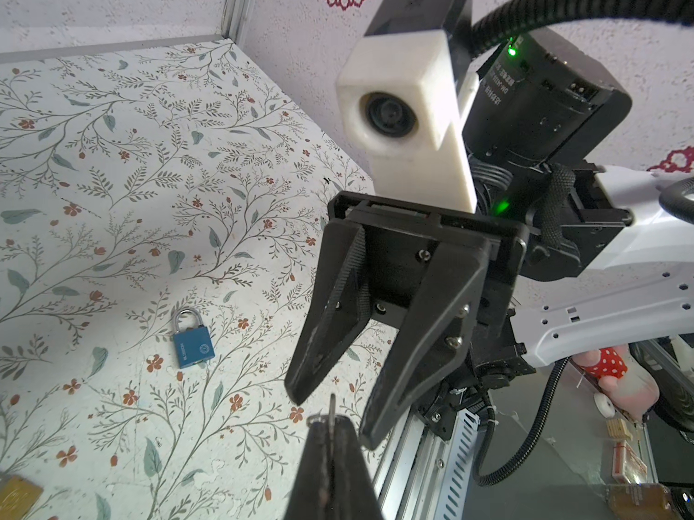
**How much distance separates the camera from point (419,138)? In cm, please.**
11.2 cm from the camera.

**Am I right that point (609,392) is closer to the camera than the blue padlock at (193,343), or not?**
No

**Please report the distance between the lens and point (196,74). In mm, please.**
Approximately 578 mm.

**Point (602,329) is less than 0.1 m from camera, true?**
No

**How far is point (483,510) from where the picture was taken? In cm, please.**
44.0 cm.

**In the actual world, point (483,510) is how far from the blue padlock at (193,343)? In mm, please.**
approx 447 mm

